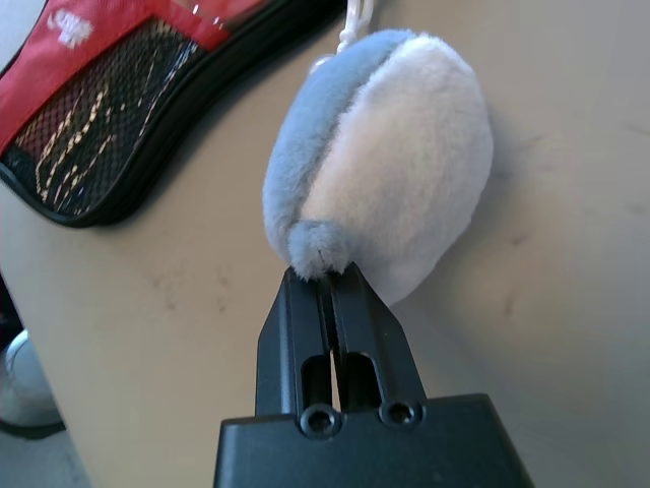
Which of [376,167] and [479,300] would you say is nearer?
[376,167]

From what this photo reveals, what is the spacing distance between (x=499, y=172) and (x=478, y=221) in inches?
0.89

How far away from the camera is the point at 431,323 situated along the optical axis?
16.9 cm

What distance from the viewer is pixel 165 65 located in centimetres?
22.0

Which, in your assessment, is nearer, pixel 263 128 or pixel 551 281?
pixel 551 281

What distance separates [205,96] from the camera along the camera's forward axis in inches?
8.91

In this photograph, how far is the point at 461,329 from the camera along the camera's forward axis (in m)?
0.17

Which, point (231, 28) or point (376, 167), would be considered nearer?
point (376, 167)

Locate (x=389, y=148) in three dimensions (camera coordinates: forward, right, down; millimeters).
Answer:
(119, 21, -28)

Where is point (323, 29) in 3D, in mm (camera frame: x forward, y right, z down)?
(218, 2, -117)

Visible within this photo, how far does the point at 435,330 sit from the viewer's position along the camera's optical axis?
0.552 feet

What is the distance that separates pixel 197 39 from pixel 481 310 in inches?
7.78

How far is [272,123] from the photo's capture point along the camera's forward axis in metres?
0.22

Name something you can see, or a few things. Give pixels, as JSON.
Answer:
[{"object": "small grey plush pouch", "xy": [387, 173]}]

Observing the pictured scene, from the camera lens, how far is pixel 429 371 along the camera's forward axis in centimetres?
16.7

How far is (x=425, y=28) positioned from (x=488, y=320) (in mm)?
138

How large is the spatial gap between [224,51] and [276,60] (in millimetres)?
29

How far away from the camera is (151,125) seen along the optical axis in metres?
0.22
